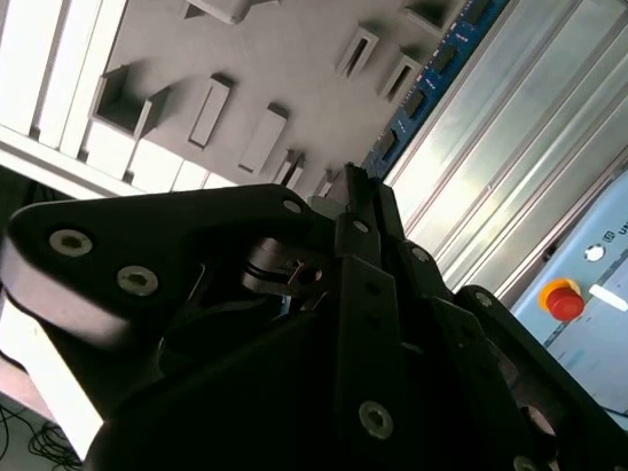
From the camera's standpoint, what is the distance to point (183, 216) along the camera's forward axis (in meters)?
0.09

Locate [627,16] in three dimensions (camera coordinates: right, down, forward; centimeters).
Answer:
(22.9, -16.0, 31.8)

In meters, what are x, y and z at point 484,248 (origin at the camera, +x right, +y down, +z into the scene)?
(0.159, 0.012, 0.417)

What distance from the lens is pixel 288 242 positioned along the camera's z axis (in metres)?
0.11

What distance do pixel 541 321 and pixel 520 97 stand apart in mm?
205

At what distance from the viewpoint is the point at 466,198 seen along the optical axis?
0.39 meters

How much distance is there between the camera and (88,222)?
80 mm

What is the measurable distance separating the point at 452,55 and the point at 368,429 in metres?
0.13

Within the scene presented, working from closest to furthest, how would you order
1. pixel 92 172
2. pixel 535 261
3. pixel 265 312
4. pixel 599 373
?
1. pixel 265 312
2. pixel 92 172
3. pixel 535 261
4. pixel 599 373

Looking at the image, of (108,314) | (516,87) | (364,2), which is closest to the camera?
(108,314)

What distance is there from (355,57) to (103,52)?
18.9 centimetres

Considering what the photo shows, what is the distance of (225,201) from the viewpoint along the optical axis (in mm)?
103

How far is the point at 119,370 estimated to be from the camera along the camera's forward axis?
2.78 inches

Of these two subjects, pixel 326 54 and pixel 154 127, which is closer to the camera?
pixel 326 54

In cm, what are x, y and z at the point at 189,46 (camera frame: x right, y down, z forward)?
(-9.1, -13.9, 33.4)

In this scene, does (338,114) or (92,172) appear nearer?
(338,114)

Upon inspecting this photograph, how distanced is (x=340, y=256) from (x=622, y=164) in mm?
380

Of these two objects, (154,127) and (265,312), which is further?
(154,127)

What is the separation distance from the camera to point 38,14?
1.089 feet

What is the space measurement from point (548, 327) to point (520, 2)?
0.28 meters

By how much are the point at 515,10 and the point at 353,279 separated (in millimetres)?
315

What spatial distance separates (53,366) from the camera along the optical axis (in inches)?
2.78

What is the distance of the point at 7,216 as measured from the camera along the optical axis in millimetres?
1321
